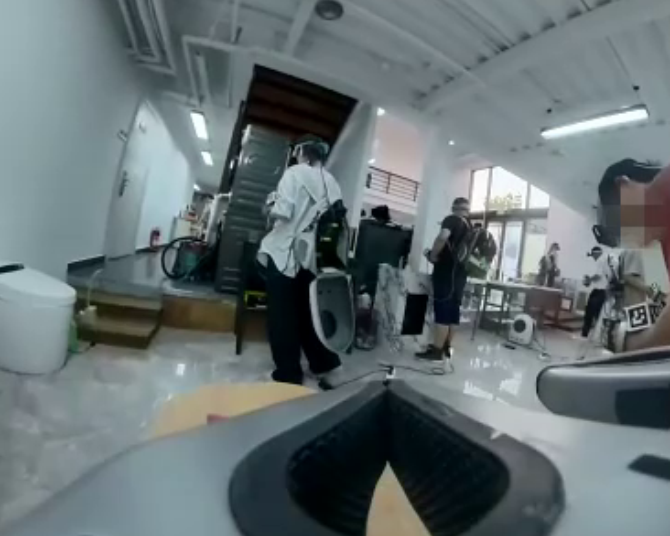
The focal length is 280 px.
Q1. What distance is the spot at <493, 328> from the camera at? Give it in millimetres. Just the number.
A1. 3666

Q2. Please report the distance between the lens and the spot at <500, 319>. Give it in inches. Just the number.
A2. 143.5

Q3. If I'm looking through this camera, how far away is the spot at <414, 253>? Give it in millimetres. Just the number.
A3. 3155

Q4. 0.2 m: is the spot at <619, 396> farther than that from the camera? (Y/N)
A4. N

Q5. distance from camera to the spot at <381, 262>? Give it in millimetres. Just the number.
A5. 3078

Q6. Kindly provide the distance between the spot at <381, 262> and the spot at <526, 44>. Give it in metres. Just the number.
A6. 2.527

